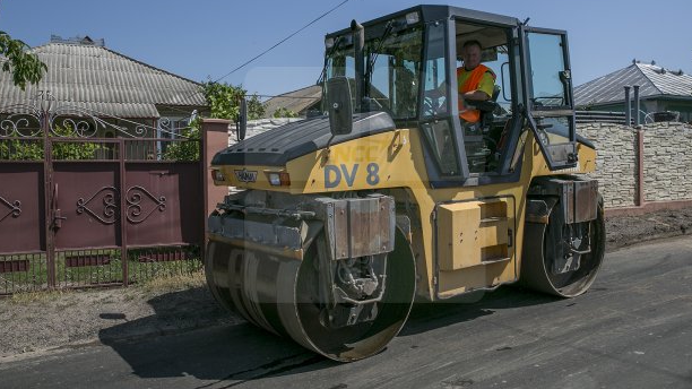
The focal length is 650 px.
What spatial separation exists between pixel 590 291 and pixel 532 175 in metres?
1.76

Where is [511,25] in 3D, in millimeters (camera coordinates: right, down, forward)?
(1606, -1639, 6248)

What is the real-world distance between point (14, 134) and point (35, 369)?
11.9 ft

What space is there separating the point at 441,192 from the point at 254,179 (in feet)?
5.28

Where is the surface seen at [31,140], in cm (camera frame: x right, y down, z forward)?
(-349, -60, 732)

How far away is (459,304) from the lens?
6829mm

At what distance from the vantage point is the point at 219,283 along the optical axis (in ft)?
19.2

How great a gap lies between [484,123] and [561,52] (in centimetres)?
125

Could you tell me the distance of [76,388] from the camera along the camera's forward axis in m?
4.80

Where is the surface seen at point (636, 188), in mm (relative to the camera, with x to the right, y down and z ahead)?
(6025, -129, 13358)

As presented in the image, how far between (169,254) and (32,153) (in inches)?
84.9

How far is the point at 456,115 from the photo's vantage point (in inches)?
220

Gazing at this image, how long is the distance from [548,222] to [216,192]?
4.01m

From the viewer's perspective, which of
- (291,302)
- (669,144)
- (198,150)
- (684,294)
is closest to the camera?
(291,302)

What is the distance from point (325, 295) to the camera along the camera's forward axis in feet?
16.6

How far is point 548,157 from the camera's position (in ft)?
21.4

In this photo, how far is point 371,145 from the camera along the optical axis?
5.12 meters

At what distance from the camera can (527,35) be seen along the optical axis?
21.0ft

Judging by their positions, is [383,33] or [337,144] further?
[383,33]

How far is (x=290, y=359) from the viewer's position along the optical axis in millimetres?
5266

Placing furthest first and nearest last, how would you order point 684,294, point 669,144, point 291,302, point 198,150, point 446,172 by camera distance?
point 669,144
point 198,150
point 684,294
point 446,172
point 291,302

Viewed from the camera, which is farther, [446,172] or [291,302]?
[446,172]

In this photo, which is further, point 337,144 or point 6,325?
point 6,325
